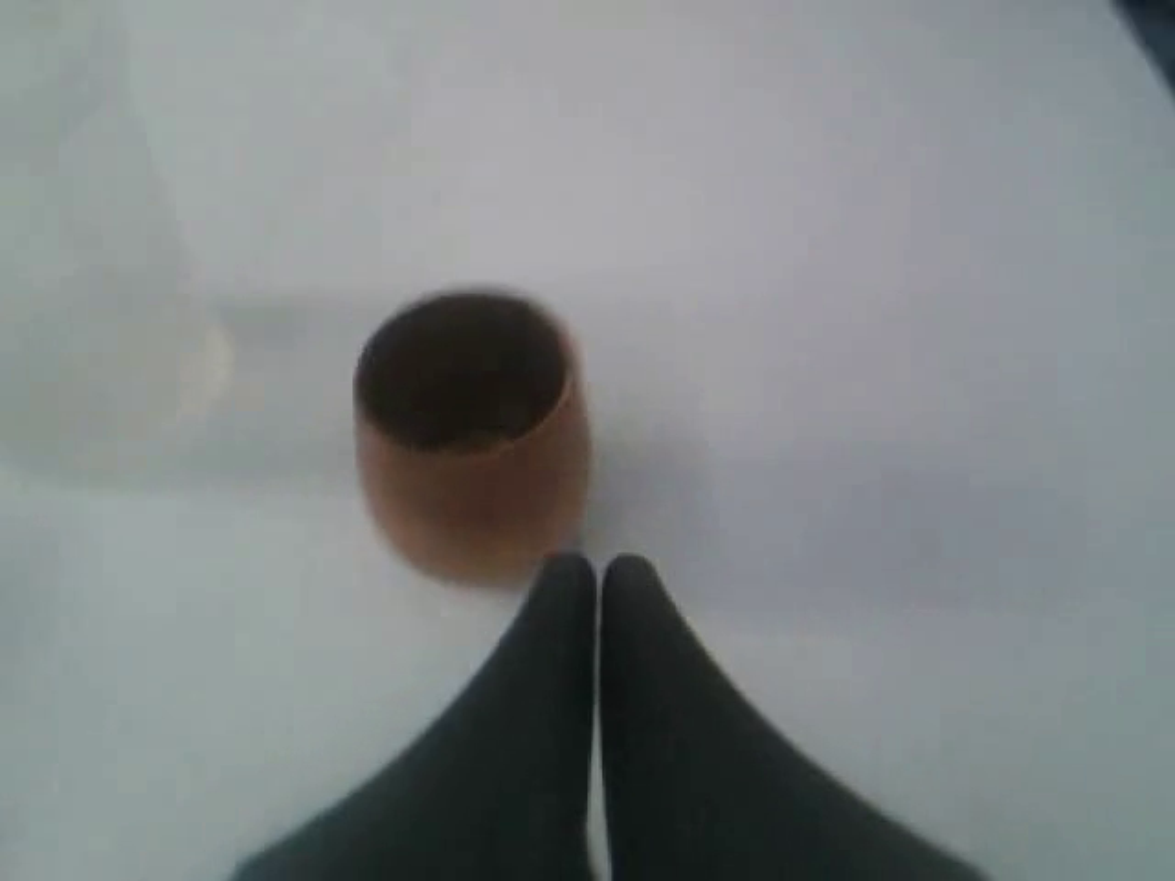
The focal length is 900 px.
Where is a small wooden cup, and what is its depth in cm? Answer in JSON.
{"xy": [470, 413], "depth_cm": 31.4}
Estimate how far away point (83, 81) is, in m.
0.249
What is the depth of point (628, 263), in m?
0.404
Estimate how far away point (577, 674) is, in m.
0.087
